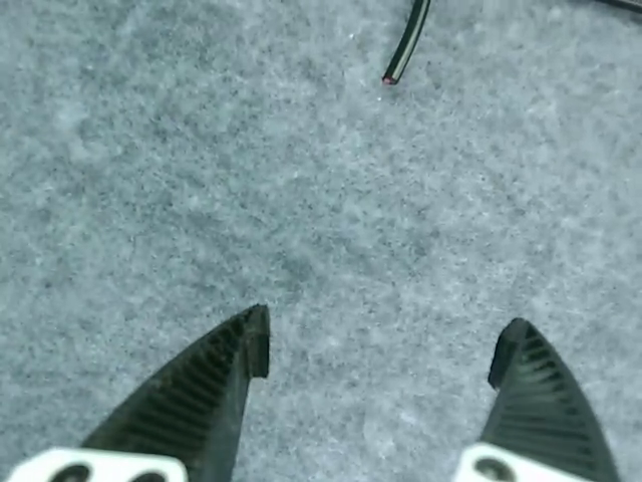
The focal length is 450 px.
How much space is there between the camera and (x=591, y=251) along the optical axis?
6.39 inches

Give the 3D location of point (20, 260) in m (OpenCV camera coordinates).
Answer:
(-0.101, 0.008, 0.157)

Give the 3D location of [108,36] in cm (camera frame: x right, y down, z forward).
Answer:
(-7.2, -7.0, 16.1)

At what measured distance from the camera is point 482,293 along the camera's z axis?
161 millimetres

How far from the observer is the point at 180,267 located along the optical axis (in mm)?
159

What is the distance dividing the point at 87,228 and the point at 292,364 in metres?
0.09

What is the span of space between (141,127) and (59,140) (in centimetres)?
2.9

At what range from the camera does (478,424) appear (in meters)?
0.16

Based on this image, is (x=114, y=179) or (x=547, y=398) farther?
(x=114, y=179)

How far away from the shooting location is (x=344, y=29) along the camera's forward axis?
0.531ft

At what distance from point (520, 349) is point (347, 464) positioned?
8.4 cm

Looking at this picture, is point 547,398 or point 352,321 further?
point 352,321

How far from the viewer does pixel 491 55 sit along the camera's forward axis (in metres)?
0.16

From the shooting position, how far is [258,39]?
0.16 meters

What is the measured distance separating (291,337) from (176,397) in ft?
0.23

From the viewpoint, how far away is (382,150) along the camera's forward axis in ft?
0.53

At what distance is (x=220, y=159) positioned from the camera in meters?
0.16

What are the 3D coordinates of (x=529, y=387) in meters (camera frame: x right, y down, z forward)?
(0.044, 0.031, 0.095)

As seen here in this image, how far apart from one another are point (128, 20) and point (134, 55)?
0.01 metres
